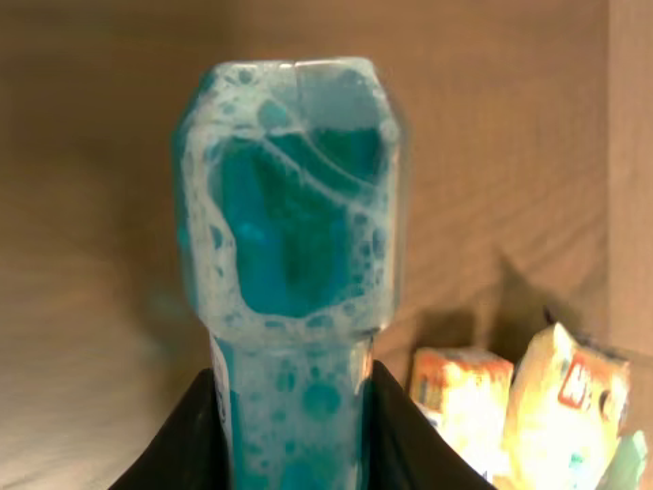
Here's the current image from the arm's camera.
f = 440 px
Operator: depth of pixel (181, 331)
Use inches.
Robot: 6.2
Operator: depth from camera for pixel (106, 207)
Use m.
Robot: 0.138
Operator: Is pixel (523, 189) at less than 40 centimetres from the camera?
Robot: Yes.
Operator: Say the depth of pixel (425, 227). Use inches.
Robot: 9.4
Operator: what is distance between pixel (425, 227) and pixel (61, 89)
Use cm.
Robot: 17.7
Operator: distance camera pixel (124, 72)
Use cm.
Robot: 13.7
